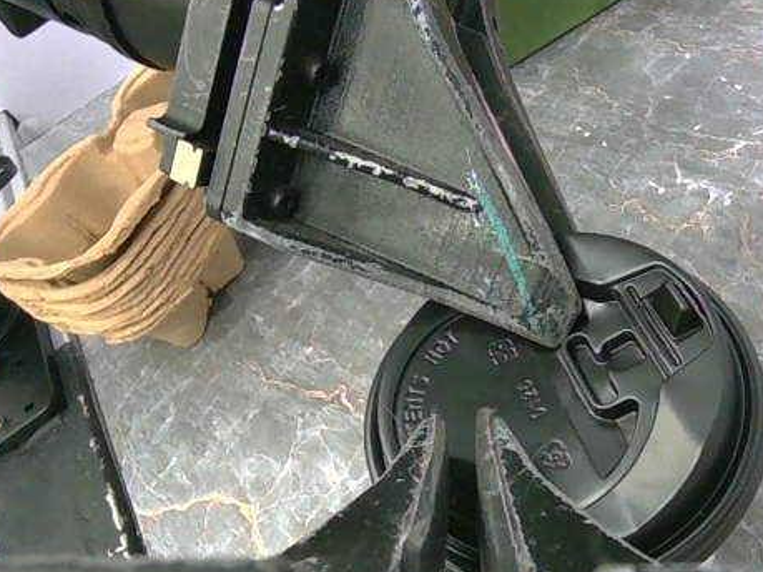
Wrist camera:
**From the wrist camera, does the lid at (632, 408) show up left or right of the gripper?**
Right.

